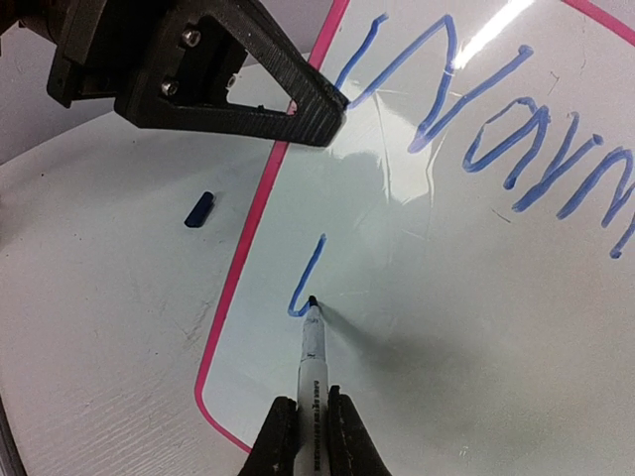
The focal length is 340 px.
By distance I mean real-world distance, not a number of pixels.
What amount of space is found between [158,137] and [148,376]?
29.9 centimetres

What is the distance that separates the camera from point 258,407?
17.1 centimetres

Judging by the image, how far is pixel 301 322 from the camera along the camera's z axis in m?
0.146

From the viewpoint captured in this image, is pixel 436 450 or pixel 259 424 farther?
pixel 259 424

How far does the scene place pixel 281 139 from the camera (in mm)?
122

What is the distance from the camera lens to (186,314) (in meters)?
0.265

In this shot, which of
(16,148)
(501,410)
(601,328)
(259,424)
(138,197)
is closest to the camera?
(601,328)

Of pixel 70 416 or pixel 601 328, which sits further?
pixel 70 416

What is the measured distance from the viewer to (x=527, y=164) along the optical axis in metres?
0.097

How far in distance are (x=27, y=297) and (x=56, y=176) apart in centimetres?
17.0

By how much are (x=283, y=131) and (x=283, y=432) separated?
97 mm

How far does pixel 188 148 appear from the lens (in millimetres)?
388

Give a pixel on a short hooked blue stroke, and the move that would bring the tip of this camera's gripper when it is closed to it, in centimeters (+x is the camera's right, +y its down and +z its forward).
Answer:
(303,281), offset (-0.5, -3.4, 4.7)

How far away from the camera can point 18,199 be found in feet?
1.026

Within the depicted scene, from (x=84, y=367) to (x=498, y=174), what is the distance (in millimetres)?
301

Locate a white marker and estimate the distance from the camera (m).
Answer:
(310, 357), 0.106 m

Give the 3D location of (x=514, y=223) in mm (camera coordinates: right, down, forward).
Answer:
(70, -5, 103)

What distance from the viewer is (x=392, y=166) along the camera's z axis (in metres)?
0.116

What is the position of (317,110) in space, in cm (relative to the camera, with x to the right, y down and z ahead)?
(0.3, -4.5, 11.5)
